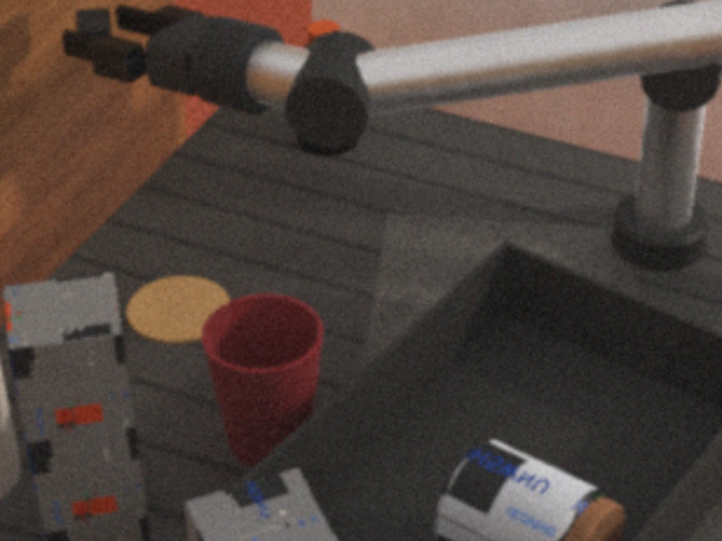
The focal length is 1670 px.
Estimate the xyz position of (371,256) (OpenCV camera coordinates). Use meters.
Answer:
(0.010, -0.013, 1.497)

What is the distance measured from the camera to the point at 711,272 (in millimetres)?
1472

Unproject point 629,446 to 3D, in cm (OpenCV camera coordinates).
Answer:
(21.0, 13.8, 129.6)

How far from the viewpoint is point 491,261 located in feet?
4.488

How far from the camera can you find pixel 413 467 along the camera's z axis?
4.208 ft

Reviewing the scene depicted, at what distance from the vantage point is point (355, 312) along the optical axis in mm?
1435

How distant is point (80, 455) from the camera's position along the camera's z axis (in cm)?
116.4

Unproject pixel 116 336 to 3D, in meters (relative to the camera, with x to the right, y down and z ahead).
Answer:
(-0.159, 0.043, 1.106)

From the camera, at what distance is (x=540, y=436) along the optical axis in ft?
4.286

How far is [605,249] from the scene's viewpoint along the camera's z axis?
150.0 centimetres

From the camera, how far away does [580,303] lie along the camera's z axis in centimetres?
136.5

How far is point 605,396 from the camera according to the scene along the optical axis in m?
1.341
